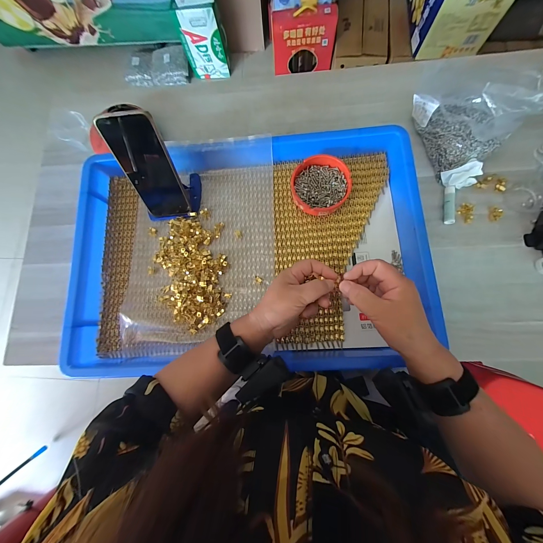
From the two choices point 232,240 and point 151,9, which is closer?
point 232,240

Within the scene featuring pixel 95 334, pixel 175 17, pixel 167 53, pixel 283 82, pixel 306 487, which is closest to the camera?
pixel 306 487

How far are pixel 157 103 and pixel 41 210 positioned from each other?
336 mm

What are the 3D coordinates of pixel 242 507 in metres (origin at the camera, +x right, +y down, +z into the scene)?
(-0.020, 0.164, 0.160)

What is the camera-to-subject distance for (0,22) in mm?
1266

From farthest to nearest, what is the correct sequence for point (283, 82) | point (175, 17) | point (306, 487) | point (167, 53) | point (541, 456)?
point (167, 53) > point (175, 17) > point (283, 82) > point (541, 456) > point (306, 487)

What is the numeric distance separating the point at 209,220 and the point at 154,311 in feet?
0.602

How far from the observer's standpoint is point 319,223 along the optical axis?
1.329 feet

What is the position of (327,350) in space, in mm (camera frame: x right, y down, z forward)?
(89, 126, 369)

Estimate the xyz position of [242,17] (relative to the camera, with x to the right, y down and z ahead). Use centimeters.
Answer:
(-15.7, -139.8, 127.4)

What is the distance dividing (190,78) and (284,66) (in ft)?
1.937

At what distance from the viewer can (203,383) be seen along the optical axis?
0.852 feet

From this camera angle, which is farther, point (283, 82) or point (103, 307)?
point (283, 82)

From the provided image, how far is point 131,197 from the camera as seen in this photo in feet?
1.439

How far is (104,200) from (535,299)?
77.0 centimetres

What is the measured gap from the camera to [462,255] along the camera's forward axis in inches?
16.19

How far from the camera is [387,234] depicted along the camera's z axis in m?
0.398

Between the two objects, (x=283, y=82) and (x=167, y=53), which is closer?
(x=283, y=82)

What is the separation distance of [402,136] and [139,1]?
1.641 m

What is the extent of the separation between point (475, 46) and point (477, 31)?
0.222 ft

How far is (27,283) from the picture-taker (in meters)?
0.449

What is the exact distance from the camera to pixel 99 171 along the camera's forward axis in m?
0.418

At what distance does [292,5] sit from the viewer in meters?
1.084
